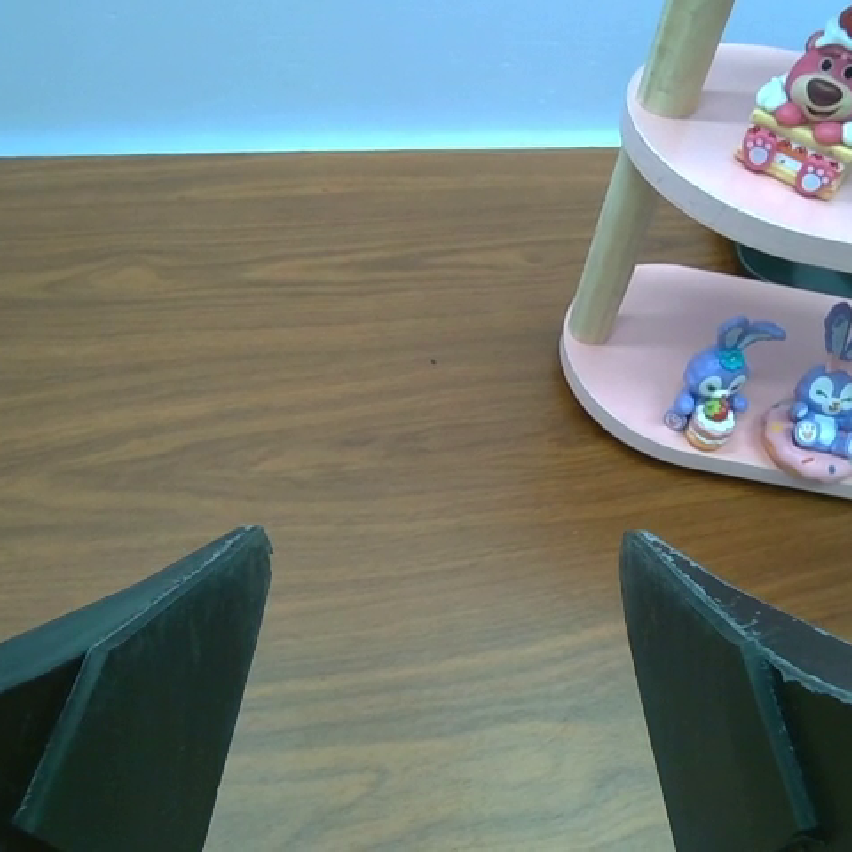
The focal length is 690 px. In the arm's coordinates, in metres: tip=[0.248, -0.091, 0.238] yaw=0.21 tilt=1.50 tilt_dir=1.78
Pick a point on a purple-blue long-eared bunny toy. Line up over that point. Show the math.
Purple-blue long-eared bunny toy: pixel (716, 371)
Where the gripper would land: (418, 775)
Gap right in the picture ≈ 0.159 m
Gap up in the picture ≈ 0.199 m
Picture right, in the arm's axes = (cos(yaw), sin(yaw)) = (cos(0.21), sin(0.21)) = (0.978, 0.208)
Picture up, in the arm's axes = (-sin(yaw), cos(yaw)) = (-0.208, 0.978)
Move = gap right × picture right + gap up × picture up = 0.159 × (0.978, 0.208) + 0.199 × (-0.208, 0.978) = (0.114, 0.228) m
Goal = tip + move = (0.248, -0.091) + (0.114, 0.228) = (0.362, 0.137) m
Distance to move = √(0.114² + 0.228²) = 0.255 m
Lined up already (within 0.02 m)? 0.255 ≥ 0.02, so no
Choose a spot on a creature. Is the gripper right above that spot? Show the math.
Creature: pixel (828, 416)
Where the gripper would land: (418, 775)
Gap right in the picture ≈ 0.235 m
Gap up in the picture ≈ 0.189 m
Picture right, in the arm's axes = (cos(yaw), sin(yaw)) = (cos(0.21), sin(0.21)) = (0.978, 0.208)
Picture up, in the arm's axes = (-sin(yaw), cos(yaw)) = (-0.208, 0.978)
Move = gap right × picture right + gap up × picture up = 0.235 × (0.978, 0.208) + 0.189 × (-0.208, 0.978) = (0.191, 0.234) m
Goal = tip + move = (0.248, -0.091) + (0.191, 0.234) = (0.439, 0.143) m
Distance to move = √(0.191² + 0.234²) = 0.302 m
Lined up (within 0.02 m)? 0.302 ≥ 0.02, so no
